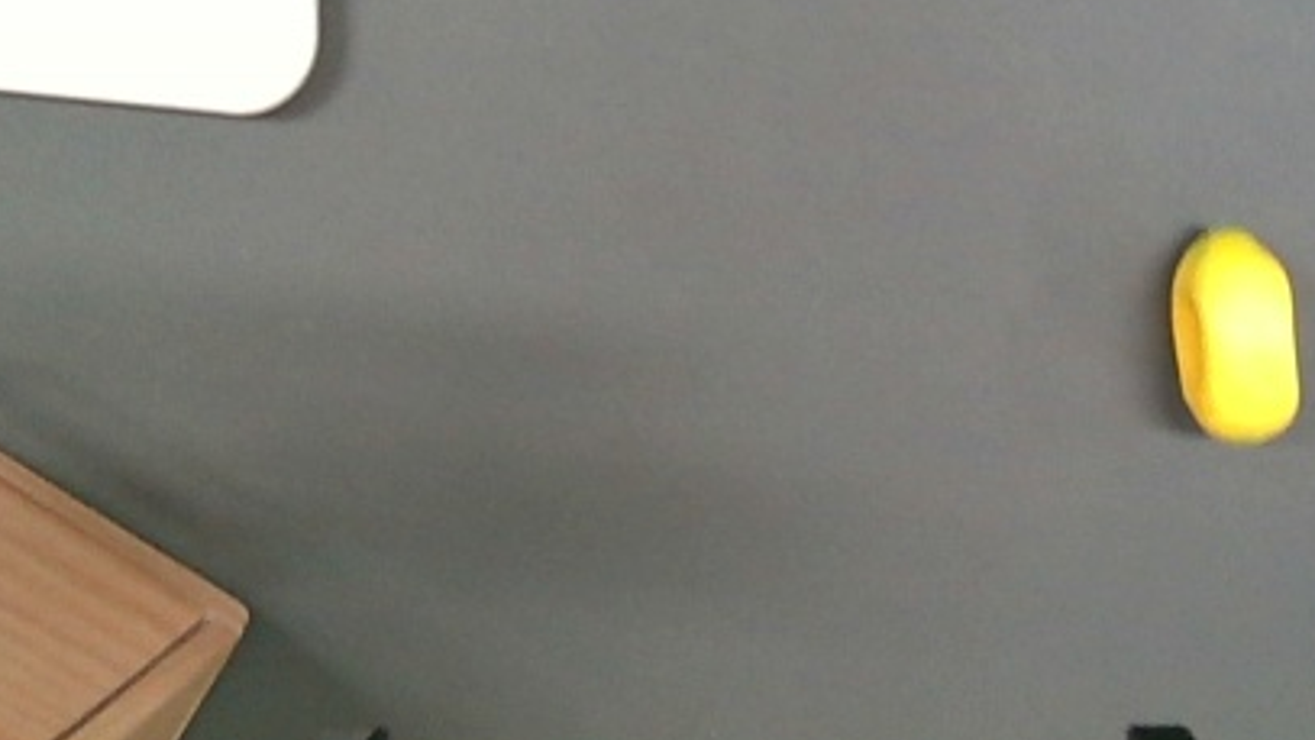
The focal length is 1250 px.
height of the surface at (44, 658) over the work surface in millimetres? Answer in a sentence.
Relative to the work surface, the height of the surface at (44, 658) is 93 millimetres.
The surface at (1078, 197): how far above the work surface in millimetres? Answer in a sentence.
Measured up from the work surface, the surface at (1078, 197) is at 0 millimetres.
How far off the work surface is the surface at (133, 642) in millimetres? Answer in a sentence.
The surface at (133, 642) is 58 millimetres above the work surface.
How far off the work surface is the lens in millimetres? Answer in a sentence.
The lens's height over the work surface is 513 millimetres.
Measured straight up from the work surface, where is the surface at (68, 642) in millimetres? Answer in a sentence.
Relative to the work surface, the height of the surface at (68, 642) is 79 millimetres.
